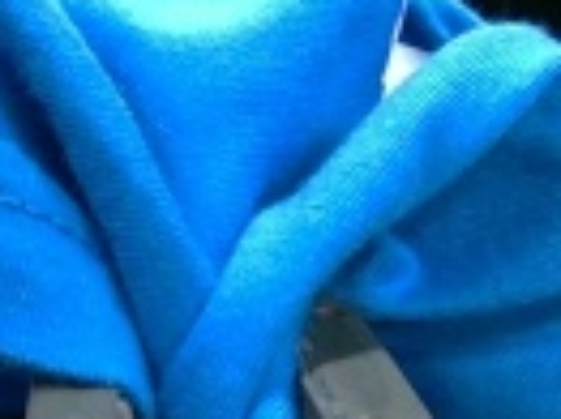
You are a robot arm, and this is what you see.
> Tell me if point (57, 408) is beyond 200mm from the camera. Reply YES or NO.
NO
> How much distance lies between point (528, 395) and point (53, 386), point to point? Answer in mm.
52mm
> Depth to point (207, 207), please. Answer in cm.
9.4cm
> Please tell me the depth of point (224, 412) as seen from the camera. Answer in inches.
3.5in
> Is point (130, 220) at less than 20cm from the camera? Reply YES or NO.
YES
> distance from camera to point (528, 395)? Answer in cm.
10.5cm
